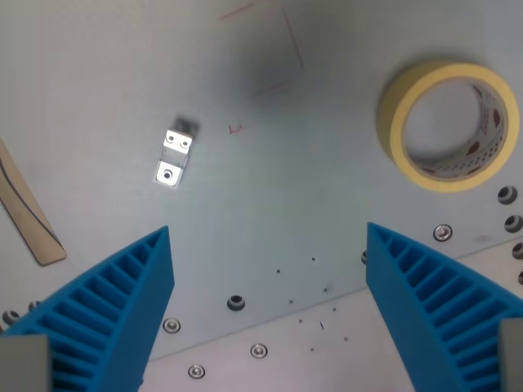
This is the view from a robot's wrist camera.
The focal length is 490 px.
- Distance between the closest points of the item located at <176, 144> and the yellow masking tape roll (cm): 15
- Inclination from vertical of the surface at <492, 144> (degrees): 0
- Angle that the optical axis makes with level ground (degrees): 71
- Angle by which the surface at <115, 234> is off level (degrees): 0
